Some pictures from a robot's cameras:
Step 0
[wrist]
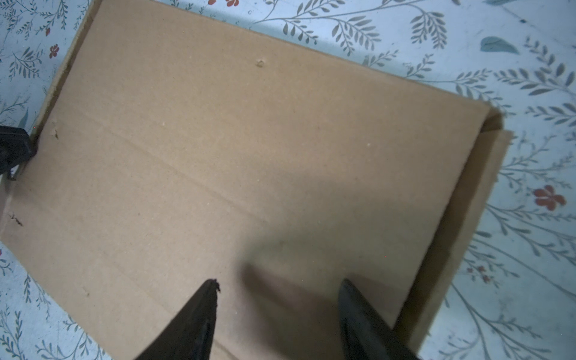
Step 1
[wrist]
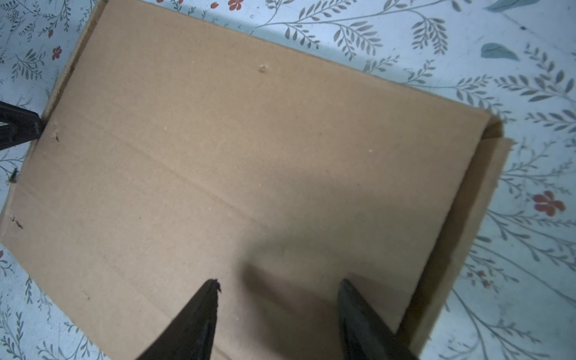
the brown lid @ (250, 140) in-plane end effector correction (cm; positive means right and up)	[-1.4, 5.1]
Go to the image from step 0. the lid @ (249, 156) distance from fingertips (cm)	6.6
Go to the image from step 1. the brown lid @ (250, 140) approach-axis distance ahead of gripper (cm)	5.3
